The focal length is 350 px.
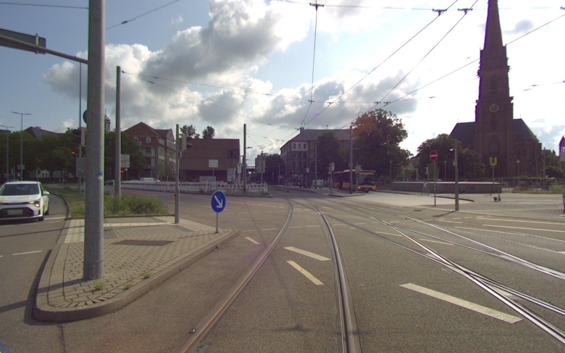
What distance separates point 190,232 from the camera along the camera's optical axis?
384 inches

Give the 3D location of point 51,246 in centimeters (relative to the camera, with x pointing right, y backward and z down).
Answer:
(-512, -747, 149)

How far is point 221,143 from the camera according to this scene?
169 ft

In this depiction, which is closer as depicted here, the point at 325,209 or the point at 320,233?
the point at 320,233

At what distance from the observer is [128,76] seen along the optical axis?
394 centimetres

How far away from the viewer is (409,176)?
62.2 meters

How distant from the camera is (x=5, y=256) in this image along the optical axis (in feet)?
21.3

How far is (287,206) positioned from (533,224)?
40.3 ft

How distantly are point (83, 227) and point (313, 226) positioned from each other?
719 centimetres

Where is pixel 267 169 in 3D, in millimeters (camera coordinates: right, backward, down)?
(-1637, -38194, -784)

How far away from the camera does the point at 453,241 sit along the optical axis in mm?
8948

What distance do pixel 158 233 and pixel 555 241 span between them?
10446 millimetres

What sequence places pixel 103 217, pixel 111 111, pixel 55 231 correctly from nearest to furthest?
pixel 55 231
pixel 111 111
pixel 103 217

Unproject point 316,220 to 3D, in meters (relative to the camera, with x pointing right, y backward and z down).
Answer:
(1.32, -13.62, 1.66)

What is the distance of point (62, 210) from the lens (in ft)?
51.8

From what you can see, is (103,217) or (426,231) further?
(103,217)

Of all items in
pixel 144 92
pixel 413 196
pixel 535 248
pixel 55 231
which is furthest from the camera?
pixel 413 196

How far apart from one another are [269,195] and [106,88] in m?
23.0

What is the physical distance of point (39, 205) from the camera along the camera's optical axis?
1183 cm

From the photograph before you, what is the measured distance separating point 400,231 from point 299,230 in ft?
9.85

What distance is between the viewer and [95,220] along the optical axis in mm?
11940

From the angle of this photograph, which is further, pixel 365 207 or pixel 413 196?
pixel 413 196

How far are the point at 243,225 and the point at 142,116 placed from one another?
8.19 metres
